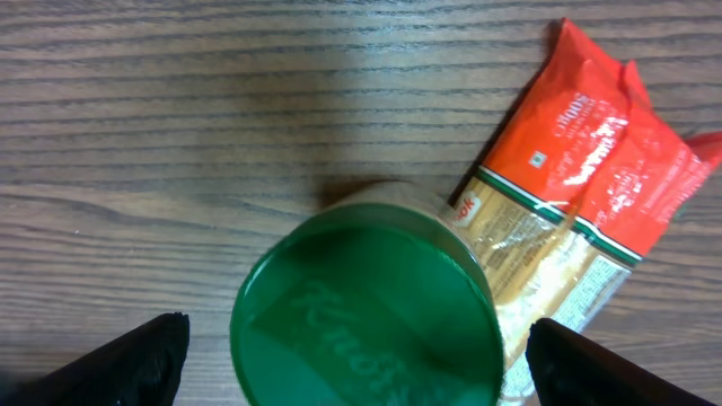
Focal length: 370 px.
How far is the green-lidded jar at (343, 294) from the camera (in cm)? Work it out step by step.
Real span ≈ 5.9 cm
Opposite edges: (239, 294), (490, 294)
Span in pixels = 490 - 239 = 251 px
Distance from the camera = focal length × real span / span in pixels = 370 × 5.9 / 251 = 8.7 cm
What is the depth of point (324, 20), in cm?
14.3
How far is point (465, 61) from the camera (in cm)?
15.2
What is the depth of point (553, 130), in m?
0.139
